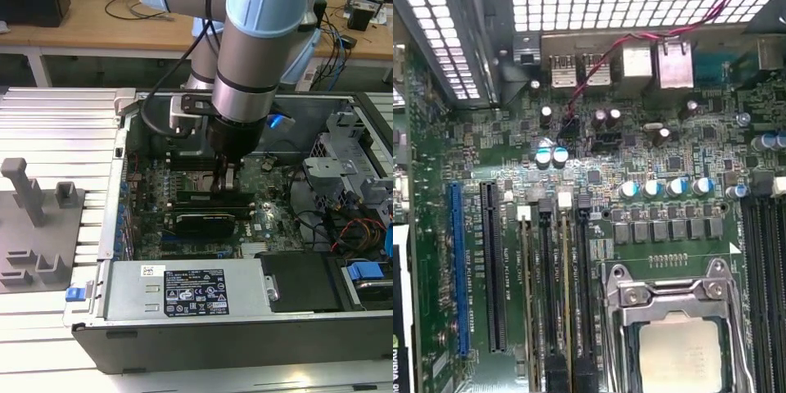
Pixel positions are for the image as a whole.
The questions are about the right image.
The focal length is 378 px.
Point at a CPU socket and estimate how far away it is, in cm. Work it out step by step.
Location: (679, 358)
Edges: (604, 348), (742, 340)
Size in the image = sqrt((742 - 604)^2 + (348 - 340)^2) = 138 px
Actual size ≈ 7.7 cm
Depth = focal length * actual size / size in the image = 378 * 7.7 / 138 = 21.1 cm
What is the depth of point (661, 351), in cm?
20.0
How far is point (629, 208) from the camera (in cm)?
21.0
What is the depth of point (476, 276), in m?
0.206
